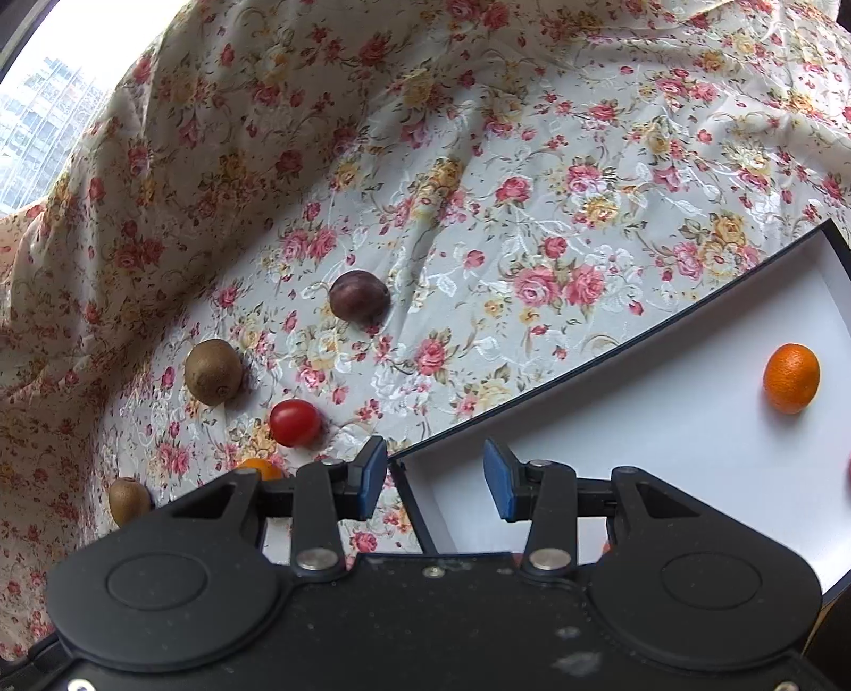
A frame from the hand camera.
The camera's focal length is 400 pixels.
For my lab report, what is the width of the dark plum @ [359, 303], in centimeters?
4.3
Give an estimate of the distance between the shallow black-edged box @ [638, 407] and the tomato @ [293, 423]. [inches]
8.5
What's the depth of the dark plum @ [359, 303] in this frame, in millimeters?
256
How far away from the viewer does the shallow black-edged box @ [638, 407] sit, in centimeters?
20.7
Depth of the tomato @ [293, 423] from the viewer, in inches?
9.8
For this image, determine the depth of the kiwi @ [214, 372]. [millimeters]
268
